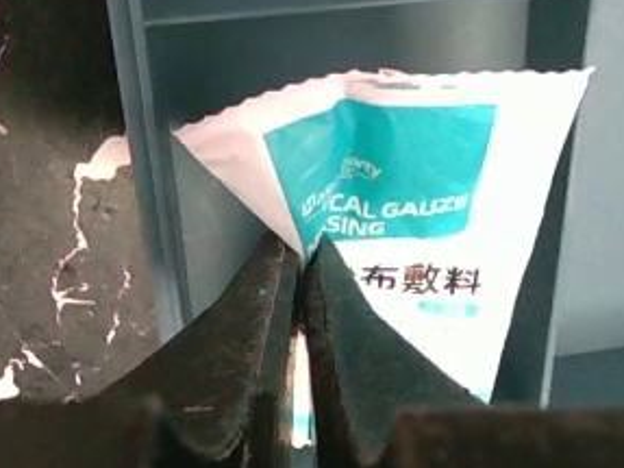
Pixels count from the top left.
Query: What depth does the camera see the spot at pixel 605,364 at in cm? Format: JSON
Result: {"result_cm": 21.1}
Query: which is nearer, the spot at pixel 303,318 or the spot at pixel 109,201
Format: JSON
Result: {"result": "spot at pixel 303,318"}
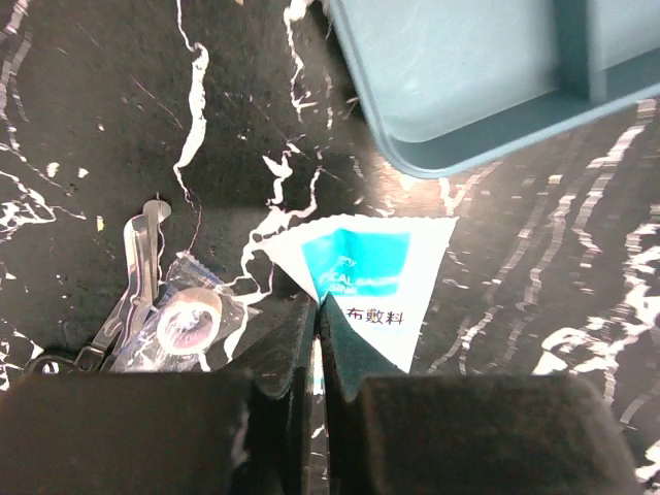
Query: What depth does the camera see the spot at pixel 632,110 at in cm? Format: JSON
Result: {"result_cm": 17.0}
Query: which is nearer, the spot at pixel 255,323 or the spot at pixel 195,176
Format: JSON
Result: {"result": "spot at pixel 195,176"}
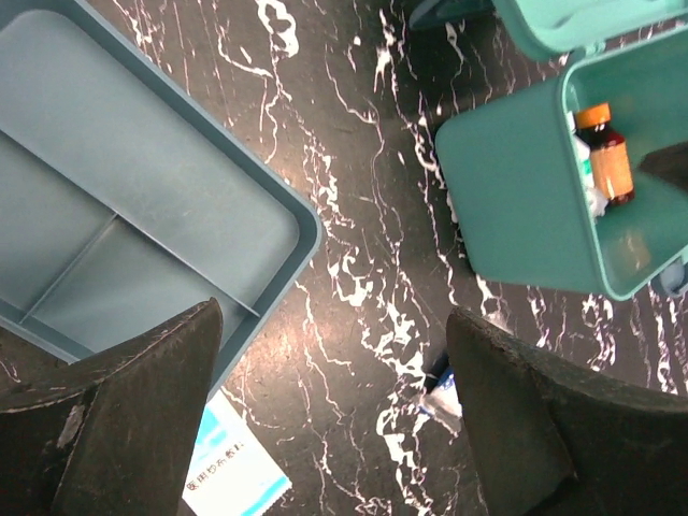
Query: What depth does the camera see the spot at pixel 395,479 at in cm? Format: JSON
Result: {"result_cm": 35.3}
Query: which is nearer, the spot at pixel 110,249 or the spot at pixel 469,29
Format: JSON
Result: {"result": "spot at pixel 110,249"}
